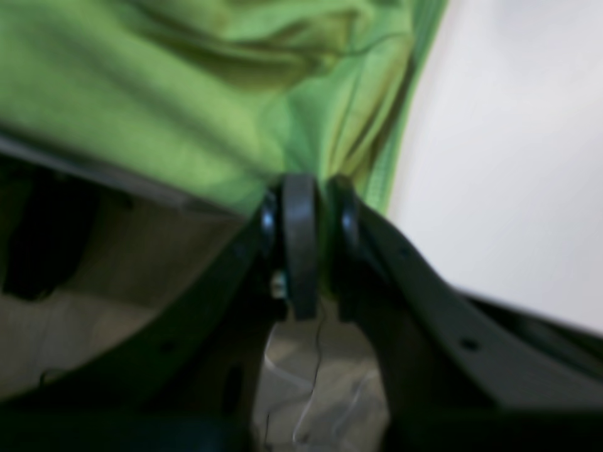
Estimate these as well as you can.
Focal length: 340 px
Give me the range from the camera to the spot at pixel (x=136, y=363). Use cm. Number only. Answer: 5.5
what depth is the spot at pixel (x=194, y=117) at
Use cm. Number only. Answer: 10.7
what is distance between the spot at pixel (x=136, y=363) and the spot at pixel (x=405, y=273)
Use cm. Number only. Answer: 5.3
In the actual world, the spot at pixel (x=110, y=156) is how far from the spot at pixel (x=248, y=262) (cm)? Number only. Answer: 6.1
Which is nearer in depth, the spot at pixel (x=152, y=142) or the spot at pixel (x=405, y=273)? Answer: spot at pixel (x=405, y=273)
